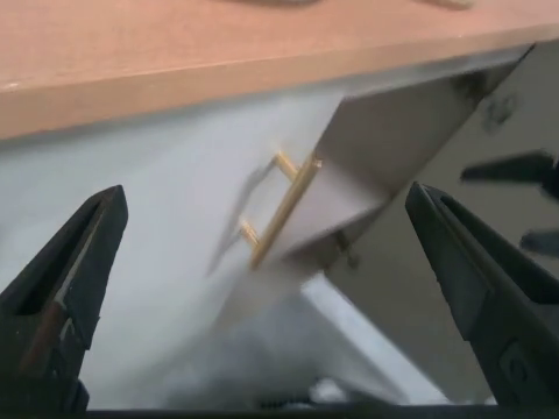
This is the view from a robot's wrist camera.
I want to know how far point (225,381) is from the camera. I need it in inches. Answer: roughly 31.9 inches
How far is point (181,239) from where the picture was taken (inches)? Answer: roughly 11.7 inches
Point (352,275) — depth (inches)? Answer: roughly 33.5 inches
Which is farther from the spot the photo was taken from, point (472,146) or point (389,150)? Answer: point (389,150)
For the log: distance between point (225,381) and point (204,363) (inches)? Answer: roughly 2.3 inches
Which is closer to where the photo was taken from, point (184,296) or point (204,363)? Answer: point (184,296)
Next, the distance between point (184,296) and point (472,146). I need it in inches. Answer: roughly 17.6 inches
